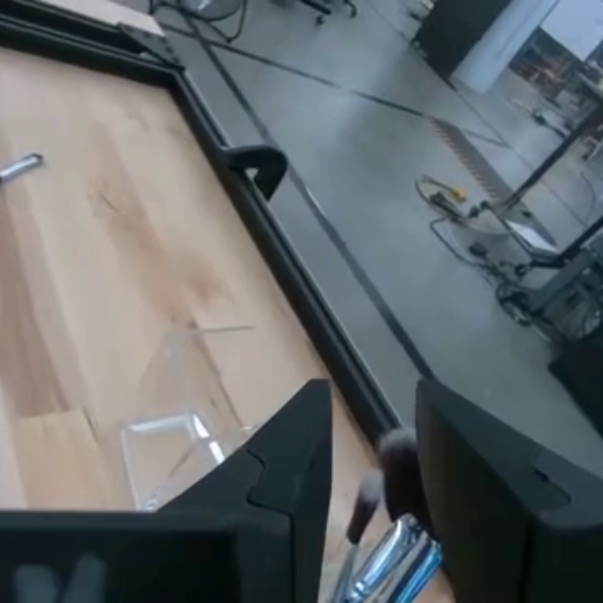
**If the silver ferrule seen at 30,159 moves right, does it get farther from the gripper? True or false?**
False.

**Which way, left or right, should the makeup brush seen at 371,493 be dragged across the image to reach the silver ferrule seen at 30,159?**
left

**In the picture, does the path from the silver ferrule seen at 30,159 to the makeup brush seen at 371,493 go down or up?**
down

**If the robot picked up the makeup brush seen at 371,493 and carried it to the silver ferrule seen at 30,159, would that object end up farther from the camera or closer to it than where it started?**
farther

